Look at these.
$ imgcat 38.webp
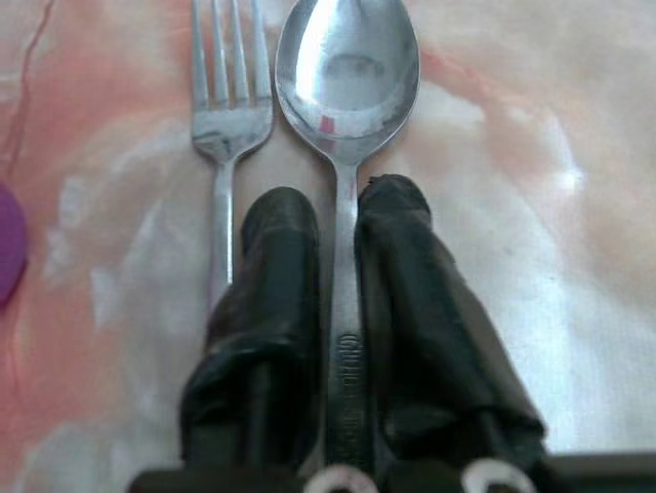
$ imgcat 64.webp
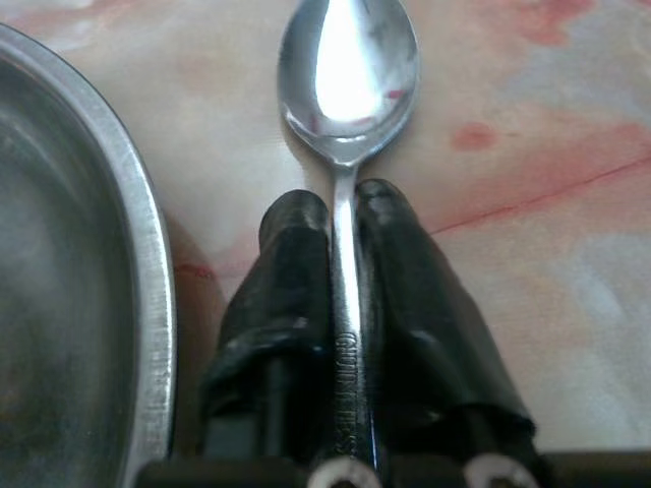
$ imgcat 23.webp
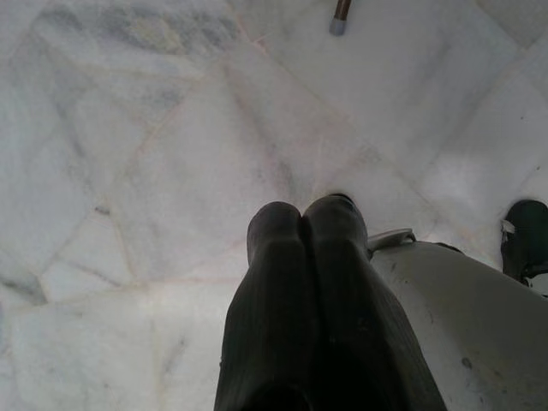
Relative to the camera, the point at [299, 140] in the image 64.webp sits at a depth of 4.8 inches.
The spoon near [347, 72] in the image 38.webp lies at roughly 4.7 inches from the camera.
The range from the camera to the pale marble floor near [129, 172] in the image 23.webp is 26.2 inches.
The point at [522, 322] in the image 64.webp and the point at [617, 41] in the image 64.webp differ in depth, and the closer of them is the point at [522, 322] in the image 64.webp.
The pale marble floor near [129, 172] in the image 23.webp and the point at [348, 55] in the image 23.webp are 17.5 inches apart.
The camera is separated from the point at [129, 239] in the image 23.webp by 26.7 inches.
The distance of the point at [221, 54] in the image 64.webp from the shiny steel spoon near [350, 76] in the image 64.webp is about 1.8 inches.
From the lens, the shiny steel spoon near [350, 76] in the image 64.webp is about 4.7 inches away.
